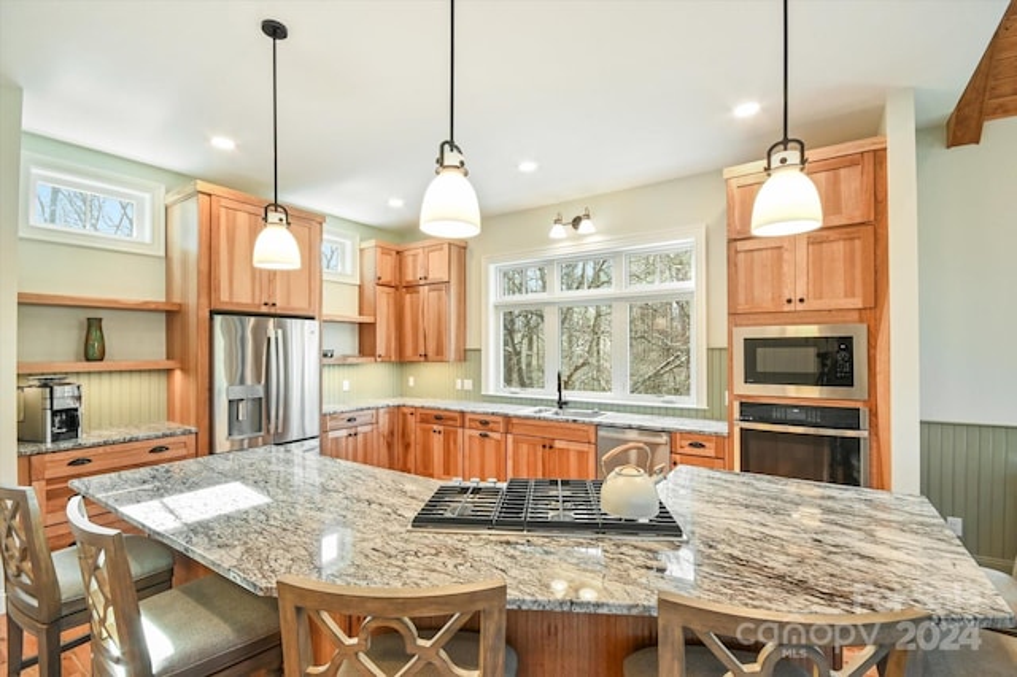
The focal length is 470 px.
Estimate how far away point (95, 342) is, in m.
3.311
